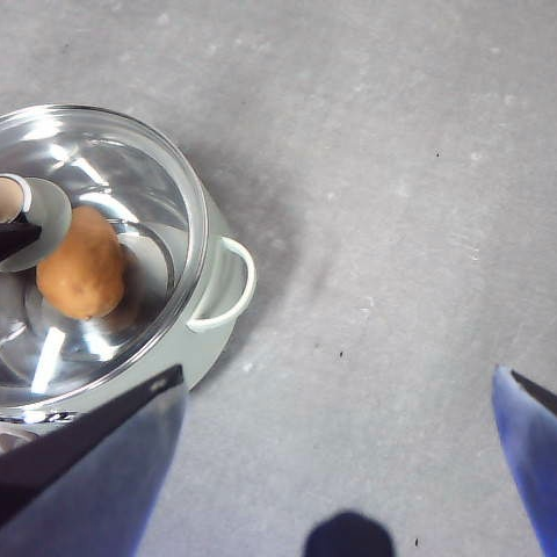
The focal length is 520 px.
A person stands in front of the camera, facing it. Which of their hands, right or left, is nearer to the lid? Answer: right
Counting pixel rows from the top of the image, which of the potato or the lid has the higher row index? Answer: the potato
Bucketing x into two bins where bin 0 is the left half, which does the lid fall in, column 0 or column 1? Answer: column 0
